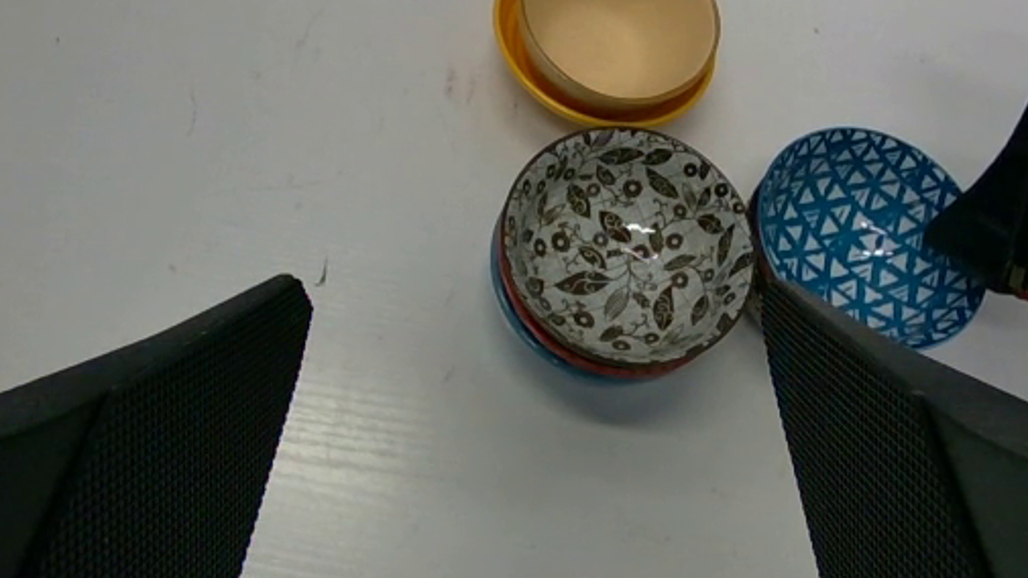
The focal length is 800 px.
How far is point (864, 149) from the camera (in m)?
0.410
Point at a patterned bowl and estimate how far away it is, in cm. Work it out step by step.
Position in the image: (853, 196)
Endpoints: (770, 170), (984, 288)
Apparent size = √((984 − 770)² + (288 − 170)²) = 244 px
Physical size ≈ 11.6 cm
Distance from the camera = focal length × physical size ÷ apparent size = 800 × 11.6 ÷ 244 = 38.0 cm
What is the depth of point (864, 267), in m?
0.409
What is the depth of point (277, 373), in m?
0.135
